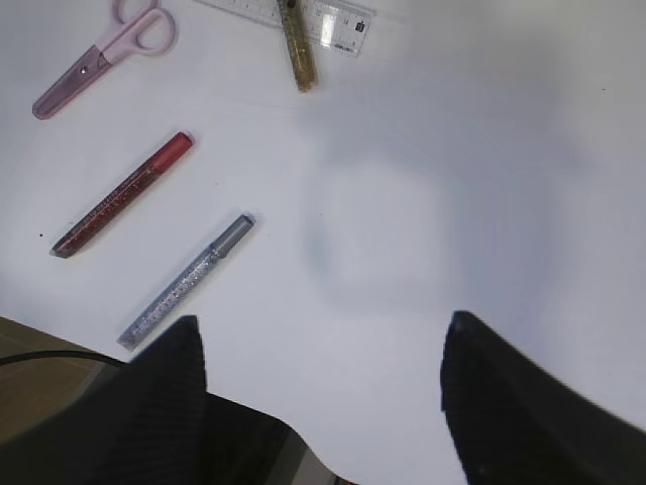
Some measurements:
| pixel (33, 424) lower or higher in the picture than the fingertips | lower |
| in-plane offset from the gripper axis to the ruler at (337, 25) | 0.6 in right, 2.2 in up |
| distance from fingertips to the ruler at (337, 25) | 10.4 in |
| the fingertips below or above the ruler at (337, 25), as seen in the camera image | below |
